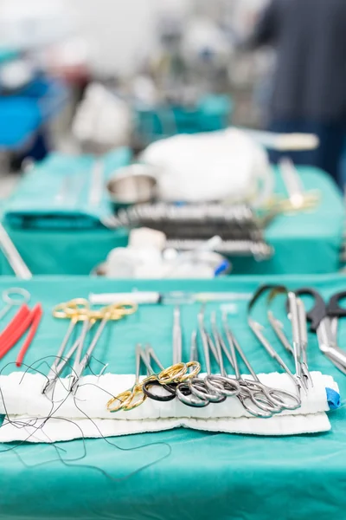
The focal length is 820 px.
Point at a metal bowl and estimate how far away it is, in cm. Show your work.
Location: (132, 185)
Edges: (108, 192), (155, 178)
Apparent size = sqrt((155 - 108)**2 + (192 - 178)**2) = 49 px
True size ~ 10.2 cm
Distance from the camera = focal length * true size / apparent size = 820 * 10.2 / 49 = 170.7 cm
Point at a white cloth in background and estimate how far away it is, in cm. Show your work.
Location: (212, 168)
Edges: (141, 158), (272, 175)
Apparent size = sqrt((272 - 141)**2 + (175 - 158)**2) = 132 px
True size ~ 27.7 cm
Distance from the camera = focal length * true size / apparent size = 820 * 27.7 / 132 = 172.1 cm
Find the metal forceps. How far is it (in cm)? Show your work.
Location: (271, 348)
Edges: (252, 298), (297, 407)
Apparent size = sqrt((297 - 252)**2 + (407 - 298)**2) = 118 px
True size ~ 17.5 cm
Distance from the camera = focal length * true size / apparent size = 820 * 17.5 / 118 = 121.6 cm
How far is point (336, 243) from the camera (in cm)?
157.0
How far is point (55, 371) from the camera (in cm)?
110.9
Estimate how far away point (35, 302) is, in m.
1.30
